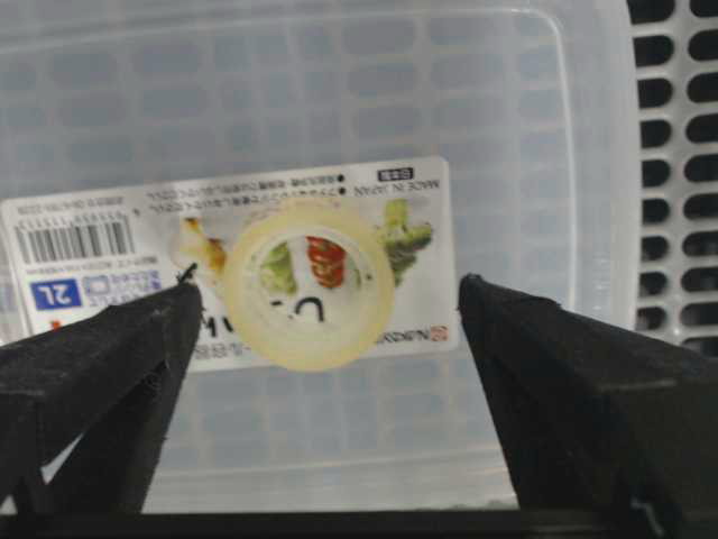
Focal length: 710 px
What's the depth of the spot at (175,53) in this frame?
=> I'd estimate 173 mm.
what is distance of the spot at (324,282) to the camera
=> 190 mm.
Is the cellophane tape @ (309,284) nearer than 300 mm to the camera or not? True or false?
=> True.
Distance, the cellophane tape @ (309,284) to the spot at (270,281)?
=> That's roughly 10 mm.
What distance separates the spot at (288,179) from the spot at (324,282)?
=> About 29 mm.
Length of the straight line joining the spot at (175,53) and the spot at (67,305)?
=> 74 mm
